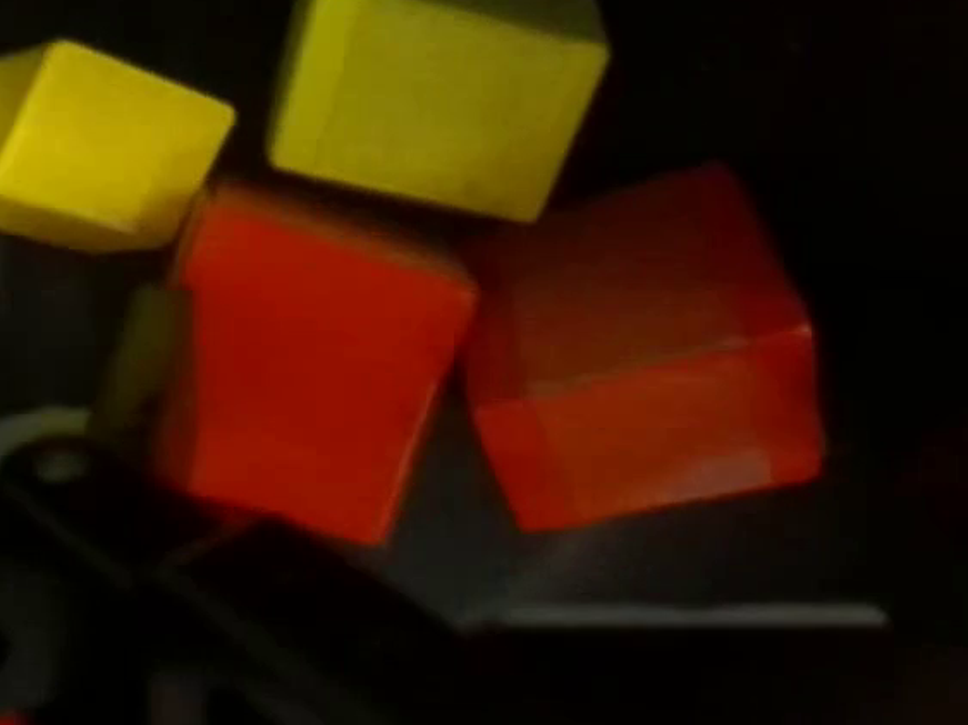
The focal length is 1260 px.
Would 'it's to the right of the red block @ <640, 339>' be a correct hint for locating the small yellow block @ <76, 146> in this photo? no
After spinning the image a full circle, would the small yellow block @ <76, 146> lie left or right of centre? left
